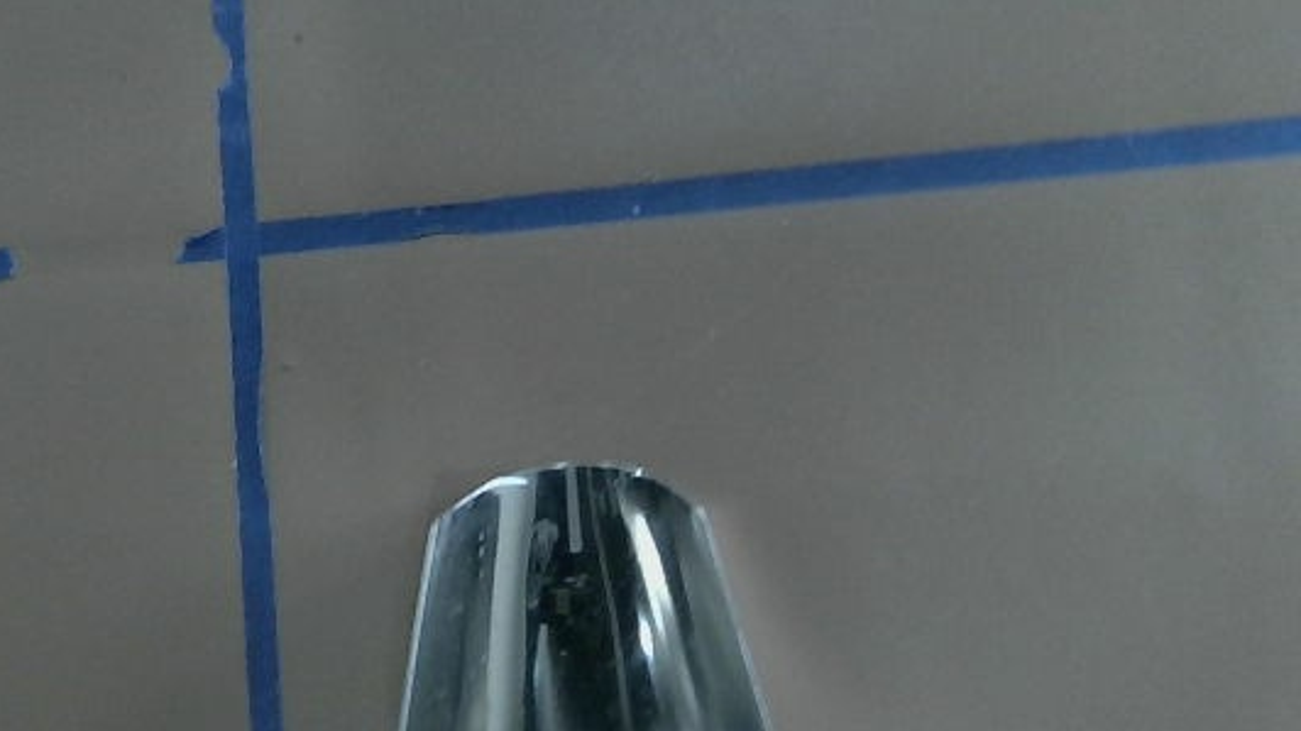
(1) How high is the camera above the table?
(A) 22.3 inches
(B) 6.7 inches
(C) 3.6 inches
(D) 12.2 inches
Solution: D
